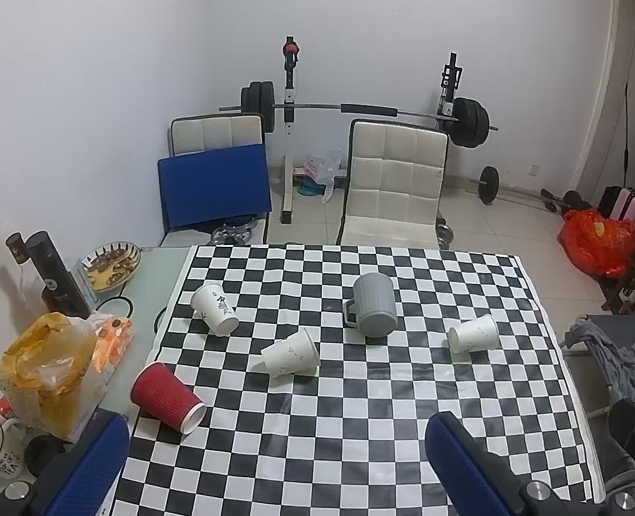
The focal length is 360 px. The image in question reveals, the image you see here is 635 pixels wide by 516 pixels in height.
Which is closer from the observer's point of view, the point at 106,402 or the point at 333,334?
the point at 106,402

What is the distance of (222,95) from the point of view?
2271 mm

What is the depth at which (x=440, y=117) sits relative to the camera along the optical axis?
2106mm

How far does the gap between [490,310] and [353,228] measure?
81.8cm

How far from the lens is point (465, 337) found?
0.66 m

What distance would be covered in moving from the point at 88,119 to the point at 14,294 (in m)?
0.54

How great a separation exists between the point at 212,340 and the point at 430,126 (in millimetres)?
2241

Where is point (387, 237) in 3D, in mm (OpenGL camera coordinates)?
(292, 88, -1491)

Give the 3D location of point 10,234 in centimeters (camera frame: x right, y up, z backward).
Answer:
(-61.5, 7.4, -53.7)

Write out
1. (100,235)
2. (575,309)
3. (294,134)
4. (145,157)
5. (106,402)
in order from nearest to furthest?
(106,402) < (100,235) < (145,157) < (575,309) < (294,134)

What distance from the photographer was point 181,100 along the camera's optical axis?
5.217 feet

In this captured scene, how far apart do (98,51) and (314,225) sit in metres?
1.65

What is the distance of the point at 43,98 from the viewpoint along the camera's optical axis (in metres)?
0.60

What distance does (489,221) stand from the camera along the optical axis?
248.6cm

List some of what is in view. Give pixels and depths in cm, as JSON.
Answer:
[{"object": "snack plate", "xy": [111, 265], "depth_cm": 82.4}, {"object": "dark bottle", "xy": [56, 277], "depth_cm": 55.1}, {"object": "yellow bag", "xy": [50, 374], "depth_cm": 36.2}, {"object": "grey mug", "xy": [373, 304], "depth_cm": 67.7}, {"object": "checkered tablecloth", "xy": [332, 438], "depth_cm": 54.3}, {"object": "red paper cup", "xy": [167, 404], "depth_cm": 50.0}]

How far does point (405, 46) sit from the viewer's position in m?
2.12

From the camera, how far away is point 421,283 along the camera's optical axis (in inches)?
33.02

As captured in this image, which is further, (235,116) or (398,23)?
(398,23)
